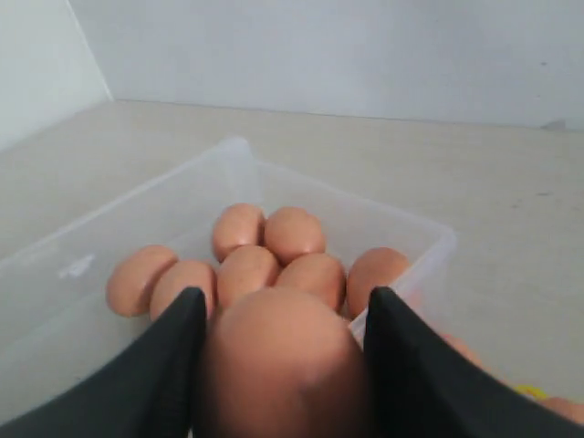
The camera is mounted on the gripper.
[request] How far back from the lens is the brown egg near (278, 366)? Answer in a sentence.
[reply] Relative to the camera, the brown egg near (278, 366) sits at a depth of 8.8 cm.
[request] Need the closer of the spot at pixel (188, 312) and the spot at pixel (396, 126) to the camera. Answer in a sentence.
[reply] Of the spot at pixel (396, 126) and the spot at pixel (188, 312), the one nearer the lens is the spot at pixel (188, 312).
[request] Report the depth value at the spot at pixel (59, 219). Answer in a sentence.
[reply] From where the picture was taken, the spot at pixel (59, 219) is about 51.5 cm away.
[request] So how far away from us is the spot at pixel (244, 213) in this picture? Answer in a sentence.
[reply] The distance between the lens and the spot at pixel (244, 213) is 35.3 cm.
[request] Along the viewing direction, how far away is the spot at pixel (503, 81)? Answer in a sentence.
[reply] In camera coordinates, the spot at pixel (503, 81) has a depth of 45.3 cm.
